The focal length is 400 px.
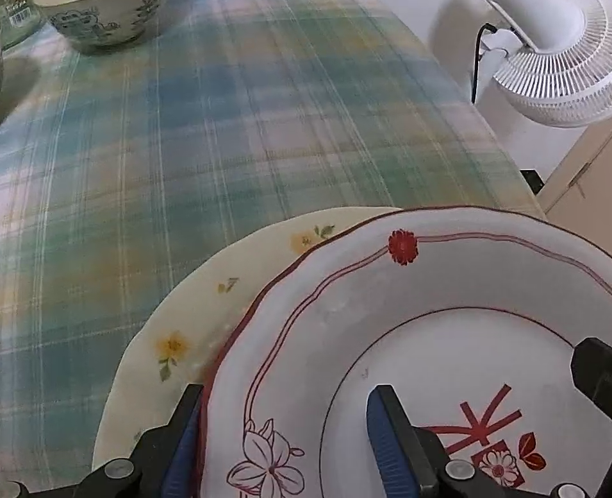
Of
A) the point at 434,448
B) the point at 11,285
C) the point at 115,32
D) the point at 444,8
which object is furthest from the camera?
the point at 444,8

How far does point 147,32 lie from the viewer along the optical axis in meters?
0.290

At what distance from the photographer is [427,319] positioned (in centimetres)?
13.8

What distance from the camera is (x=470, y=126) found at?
254 millimetres

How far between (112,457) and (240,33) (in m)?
0.311

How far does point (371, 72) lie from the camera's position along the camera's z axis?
0.274m

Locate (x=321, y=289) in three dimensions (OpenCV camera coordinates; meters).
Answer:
(0.005, 0.013, 0.126)

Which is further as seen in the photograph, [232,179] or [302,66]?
[302,66]

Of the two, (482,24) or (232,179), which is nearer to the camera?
(232,179)

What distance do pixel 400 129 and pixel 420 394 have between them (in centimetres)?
17.4

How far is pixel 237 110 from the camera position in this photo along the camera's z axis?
9.43 inches

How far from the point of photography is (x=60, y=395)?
0.475ft

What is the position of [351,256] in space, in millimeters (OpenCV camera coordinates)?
(15, 2, 132)

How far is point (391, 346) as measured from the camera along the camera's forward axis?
0.133 metres

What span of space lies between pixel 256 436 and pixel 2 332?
6.05 inches

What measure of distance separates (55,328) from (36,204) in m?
0.084

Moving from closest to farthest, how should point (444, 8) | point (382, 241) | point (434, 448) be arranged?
point (434, 448) → point (382, 241) → point (444, 8)

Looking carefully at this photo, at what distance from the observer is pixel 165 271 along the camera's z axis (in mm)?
180

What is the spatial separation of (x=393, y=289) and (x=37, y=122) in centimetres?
26.8

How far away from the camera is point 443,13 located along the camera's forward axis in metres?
0.573

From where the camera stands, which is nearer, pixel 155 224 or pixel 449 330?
pixel 449 330

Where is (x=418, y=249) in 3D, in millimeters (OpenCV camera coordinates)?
(40, 0, 137)

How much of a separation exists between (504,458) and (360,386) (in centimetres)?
6.0
